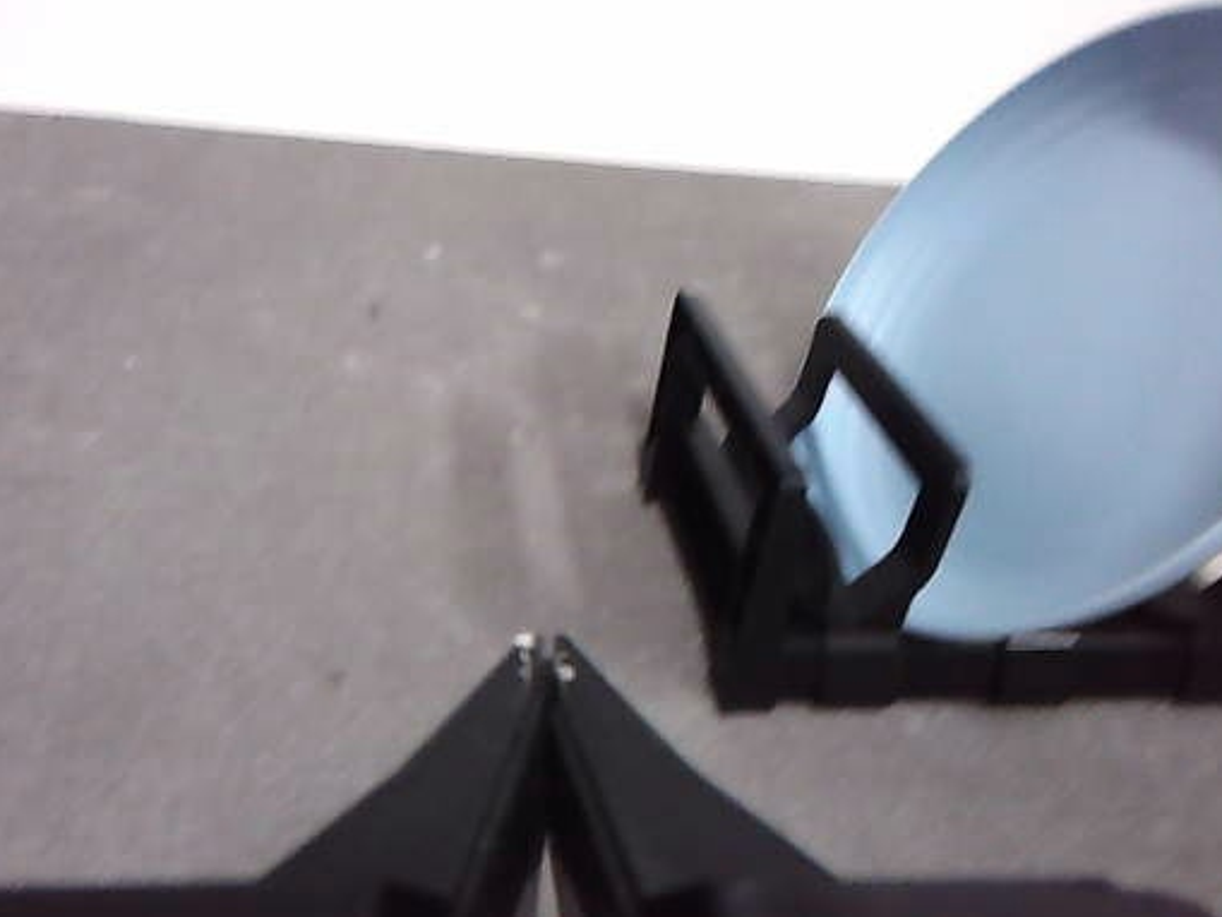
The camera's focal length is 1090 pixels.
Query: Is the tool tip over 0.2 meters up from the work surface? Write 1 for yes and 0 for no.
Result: 0
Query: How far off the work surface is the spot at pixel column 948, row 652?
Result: approximately 0.018 meters
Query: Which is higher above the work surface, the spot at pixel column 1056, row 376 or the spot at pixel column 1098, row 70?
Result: the spot at pixel column 1098, row 70
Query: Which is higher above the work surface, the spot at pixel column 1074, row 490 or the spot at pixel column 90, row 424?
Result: the spot at pixel column 1074, row 490
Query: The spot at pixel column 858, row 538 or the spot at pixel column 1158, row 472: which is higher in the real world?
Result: the spot at pixel column 1158, row 472
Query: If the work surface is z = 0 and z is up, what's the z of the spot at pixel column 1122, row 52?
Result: approximately 0.168 meters
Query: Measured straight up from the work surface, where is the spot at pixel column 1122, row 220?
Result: approximately 0.124 meters
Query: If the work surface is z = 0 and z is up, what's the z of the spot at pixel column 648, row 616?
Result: approximately 0.000 meters
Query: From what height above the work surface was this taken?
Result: approximately 0.217 meters
